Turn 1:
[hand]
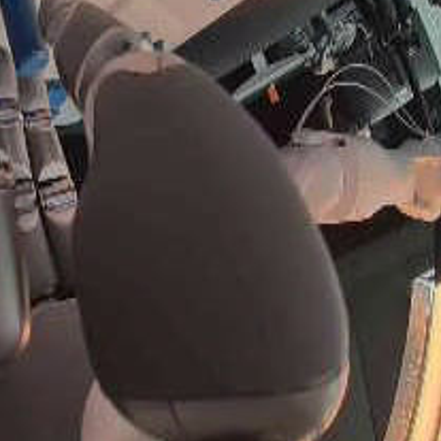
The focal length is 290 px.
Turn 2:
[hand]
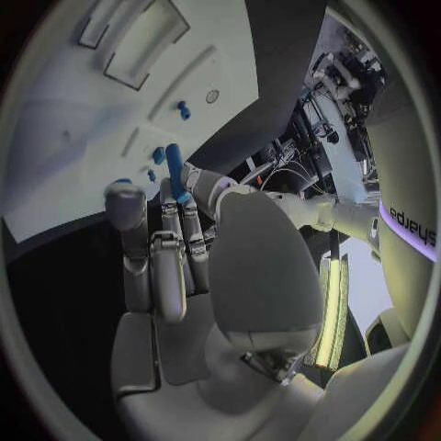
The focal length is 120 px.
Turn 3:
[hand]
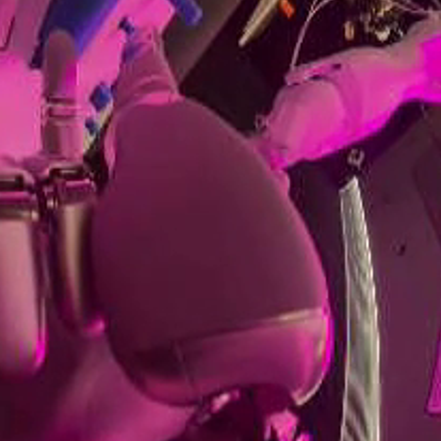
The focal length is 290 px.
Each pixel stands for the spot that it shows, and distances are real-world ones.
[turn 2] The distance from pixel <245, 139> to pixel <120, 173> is 0.388 m.
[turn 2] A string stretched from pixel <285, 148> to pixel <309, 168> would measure 0.322 m.
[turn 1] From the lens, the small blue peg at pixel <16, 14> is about 0.080 m away.
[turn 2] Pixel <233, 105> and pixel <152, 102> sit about 0.155 m from each other.
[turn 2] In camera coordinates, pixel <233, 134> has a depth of 0.318 m.
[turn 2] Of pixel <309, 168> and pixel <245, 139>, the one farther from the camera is pixel <309, 168>.
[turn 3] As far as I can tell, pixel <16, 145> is 0.208 m from the camera.
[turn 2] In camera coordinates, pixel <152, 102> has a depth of 0.114 m.
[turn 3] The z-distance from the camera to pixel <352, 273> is 2.678 m.
